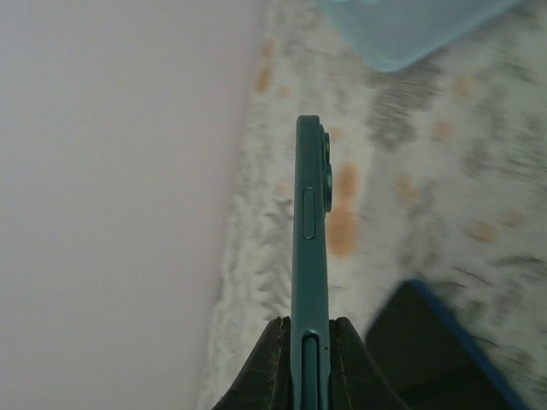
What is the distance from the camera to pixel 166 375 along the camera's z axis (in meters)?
0.589

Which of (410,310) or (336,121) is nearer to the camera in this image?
(410,310)

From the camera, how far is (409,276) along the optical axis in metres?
0.237

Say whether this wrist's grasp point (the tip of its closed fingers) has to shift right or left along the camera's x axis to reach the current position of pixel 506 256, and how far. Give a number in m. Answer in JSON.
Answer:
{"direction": "right", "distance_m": 0.110}

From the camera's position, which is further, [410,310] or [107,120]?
[107,120]

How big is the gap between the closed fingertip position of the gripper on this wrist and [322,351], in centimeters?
2.3

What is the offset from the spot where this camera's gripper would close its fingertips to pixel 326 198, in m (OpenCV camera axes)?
(0.008, -0.036, 0.019)

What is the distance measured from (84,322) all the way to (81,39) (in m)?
0.359

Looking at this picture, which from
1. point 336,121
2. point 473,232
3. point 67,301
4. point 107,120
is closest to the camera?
point 473,232

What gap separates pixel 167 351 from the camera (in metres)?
0.579

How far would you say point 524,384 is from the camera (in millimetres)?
167

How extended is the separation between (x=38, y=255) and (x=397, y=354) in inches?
17.32

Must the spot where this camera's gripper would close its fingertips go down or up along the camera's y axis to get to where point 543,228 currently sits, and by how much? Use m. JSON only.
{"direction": "up", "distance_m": 0.023}

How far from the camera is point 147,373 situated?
57.6cm

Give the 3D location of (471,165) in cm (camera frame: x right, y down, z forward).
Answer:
(11.3, -2.3, 20.2)

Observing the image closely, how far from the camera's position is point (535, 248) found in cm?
16.8

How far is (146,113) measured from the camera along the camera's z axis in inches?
18.95

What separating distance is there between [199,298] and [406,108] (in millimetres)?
440

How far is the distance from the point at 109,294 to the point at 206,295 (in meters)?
0.135

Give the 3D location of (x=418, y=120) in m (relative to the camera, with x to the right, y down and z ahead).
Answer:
(0.097, -0.057, 0.241)

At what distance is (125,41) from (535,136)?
44.3cm

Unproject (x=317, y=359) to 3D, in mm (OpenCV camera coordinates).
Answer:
(9, 30, 71)

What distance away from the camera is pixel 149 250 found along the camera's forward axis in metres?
0.529

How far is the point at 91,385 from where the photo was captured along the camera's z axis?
54.5 centimetres

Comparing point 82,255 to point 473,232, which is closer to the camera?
point 473,232

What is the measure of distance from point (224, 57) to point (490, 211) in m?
0.413

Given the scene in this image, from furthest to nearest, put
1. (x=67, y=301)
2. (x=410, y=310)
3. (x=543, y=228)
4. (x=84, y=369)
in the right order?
(x=84, y=369) → (x=67, y=301) → (x=410, y=310) → (x=543, y=228)
